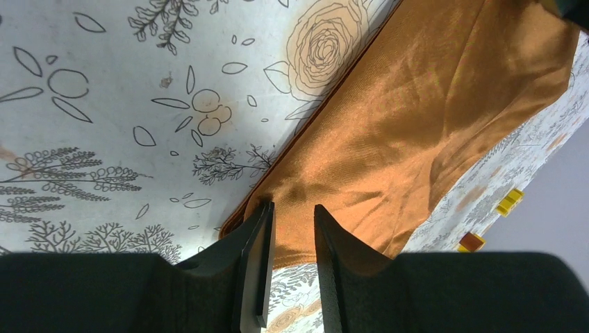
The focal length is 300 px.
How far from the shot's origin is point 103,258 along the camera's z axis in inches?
1.35

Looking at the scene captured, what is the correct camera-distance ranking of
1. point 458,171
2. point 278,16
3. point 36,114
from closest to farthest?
point 36,114 < point 278,16 < point 458,171

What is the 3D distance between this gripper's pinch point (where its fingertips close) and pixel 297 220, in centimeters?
2.3

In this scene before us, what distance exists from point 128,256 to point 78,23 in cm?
6.4

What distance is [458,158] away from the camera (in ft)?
0.869

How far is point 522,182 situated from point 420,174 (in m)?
0.506

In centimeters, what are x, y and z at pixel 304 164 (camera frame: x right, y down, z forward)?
(0.4, -0.2, 14.4)

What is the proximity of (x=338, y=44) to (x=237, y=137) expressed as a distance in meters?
0.054

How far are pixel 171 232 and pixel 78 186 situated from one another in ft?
0.139

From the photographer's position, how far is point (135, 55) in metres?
0.079

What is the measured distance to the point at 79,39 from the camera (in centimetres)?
7.1

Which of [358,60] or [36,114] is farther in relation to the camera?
[358,60]

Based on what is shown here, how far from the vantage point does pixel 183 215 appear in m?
0.123

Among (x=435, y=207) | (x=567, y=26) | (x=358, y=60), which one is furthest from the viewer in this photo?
(x=435, y=207)

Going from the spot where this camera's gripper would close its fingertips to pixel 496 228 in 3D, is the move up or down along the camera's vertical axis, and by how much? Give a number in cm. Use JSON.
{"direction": "down", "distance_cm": 13.0}

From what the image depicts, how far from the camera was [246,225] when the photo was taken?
0.360 ft

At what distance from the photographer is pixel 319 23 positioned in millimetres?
106

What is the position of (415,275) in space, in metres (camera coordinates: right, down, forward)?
(0.013, 0.012, 0.033)

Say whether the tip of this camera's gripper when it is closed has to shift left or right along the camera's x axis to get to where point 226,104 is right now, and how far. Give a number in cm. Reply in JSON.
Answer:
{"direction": "left", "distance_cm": 2.2}

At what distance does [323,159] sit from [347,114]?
26 mm

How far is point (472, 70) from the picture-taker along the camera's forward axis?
0.619 ft

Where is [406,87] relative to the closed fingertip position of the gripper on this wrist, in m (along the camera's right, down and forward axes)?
(0.061, -0.063, 0.010)

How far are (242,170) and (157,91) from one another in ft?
0.161

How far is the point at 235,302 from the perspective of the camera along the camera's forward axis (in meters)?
0.064

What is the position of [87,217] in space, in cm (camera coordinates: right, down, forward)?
(-7.0, 1.6, 9.9)

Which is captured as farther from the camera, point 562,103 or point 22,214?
point 562,103

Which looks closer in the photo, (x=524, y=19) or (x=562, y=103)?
(x=524, y=19)
